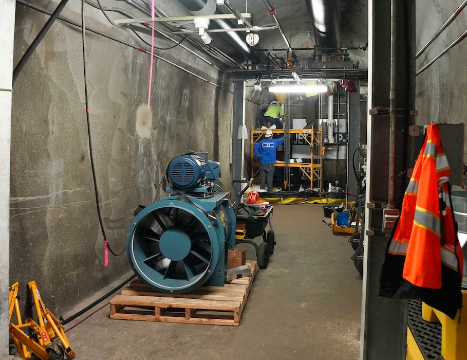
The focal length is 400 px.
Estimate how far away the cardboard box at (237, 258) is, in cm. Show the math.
Endpoints: (236, 247), (236, 267)
Physical size ≈ 22.1 cm
Apparent size = 267 − 247 = 20 px
Distance = focal length × physical size ÷ apparent size = 400 × 22.1 ÷ 20 = 442.0 cm
